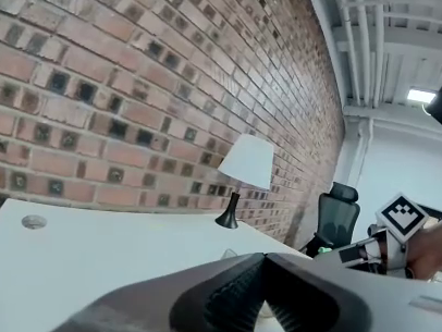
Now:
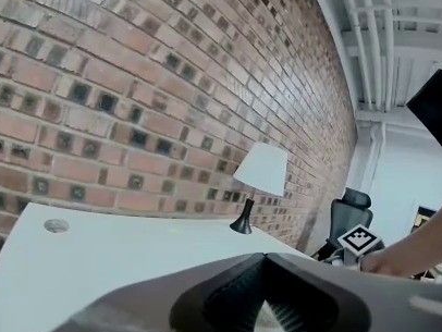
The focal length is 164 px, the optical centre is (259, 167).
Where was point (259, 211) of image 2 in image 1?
[246, 205]
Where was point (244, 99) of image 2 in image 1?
[229, 90]
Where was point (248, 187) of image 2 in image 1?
[234, 181]
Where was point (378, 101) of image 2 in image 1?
[366, 97]
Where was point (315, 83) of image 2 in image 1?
[303, 76]
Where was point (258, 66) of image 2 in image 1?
[245, 57]
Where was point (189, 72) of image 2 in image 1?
[173, 60]
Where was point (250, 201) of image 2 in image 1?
[236, 195]
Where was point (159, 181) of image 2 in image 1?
[140, 174]
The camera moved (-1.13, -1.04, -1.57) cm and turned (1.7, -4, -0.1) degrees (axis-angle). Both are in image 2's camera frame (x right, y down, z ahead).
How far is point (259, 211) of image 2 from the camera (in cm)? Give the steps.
In image 1: (246, 205)
Lens distortion: small
With the camera's turn undone = (246, 205) rotated by (-1.7, 4, 0.1) degrees = (257, 210)
Parallax in x = 257 − 259 = -2 px, too small to triangulate
Depth ≈ 91.0 cm
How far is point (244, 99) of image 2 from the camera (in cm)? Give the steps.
In image 1: (229, 90)
Lens distortion: too large to triangulate
Depth ≈ 64.5 cm
